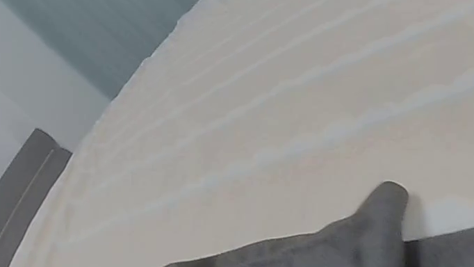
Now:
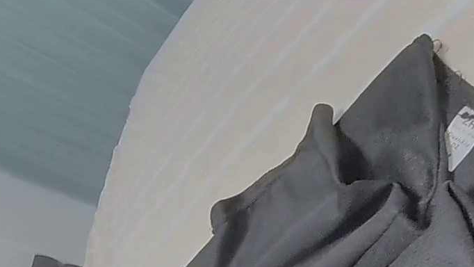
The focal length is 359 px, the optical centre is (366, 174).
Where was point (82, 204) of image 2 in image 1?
[98, 95]
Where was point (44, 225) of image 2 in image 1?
[55, 102]
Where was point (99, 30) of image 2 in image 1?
out of view
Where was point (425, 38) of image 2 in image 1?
out of view
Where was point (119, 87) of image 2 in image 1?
out of view
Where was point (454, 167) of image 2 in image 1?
out of view
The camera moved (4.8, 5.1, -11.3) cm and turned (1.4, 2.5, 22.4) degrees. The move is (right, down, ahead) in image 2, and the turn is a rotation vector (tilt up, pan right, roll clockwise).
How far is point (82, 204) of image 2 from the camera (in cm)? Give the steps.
Match in image 1: (98, 95)
Lens distortion: too large to triangulate
Estimated depth ~ 205.0 cm
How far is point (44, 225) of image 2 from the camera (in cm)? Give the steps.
Match in image 1: (55, 102)
Lens distortion: too large to triangulate
Estimated depth ~ 173.5 cm
